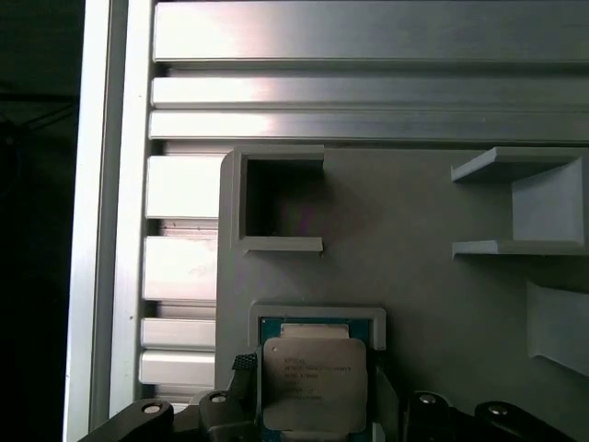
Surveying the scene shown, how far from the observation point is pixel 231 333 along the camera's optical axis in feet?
0.55

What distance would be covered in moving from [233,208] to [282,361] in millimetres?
67

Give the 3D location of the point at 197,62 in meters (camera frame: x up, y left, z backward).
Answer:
(0.083, 0.048, -0.184)

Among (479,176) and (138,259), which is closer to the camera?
(479,176)

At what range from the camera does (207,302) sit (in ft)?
0.59

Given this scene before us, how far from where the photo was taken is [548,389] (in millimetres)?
161

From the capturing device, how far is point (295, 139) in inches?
7.04

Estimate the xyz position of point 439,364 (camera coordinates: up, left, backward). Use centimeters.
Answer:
(-6.3, -6.6, -16.3)

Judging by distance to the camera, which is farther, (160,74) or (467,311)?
(160,74)

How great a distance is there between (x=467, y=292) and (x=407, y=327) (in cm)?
3.2

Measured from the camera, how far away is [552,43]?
0.576ft

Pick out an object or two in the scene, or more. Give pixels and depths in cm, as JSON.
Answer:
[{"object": "cpu", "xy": [316, 381], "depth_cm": 14.9}]

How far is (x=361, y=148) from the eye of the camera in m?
0.17

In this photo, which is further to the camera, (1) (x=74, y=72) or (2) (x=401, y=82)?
(1) (x=74, y=72)

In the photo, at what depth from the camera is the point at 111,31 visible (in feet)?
0.61

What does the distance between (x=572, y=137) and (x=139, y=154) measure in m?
0.21

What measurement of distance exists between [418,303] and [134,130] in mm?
161

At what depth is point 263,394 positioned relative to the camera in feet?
0.49
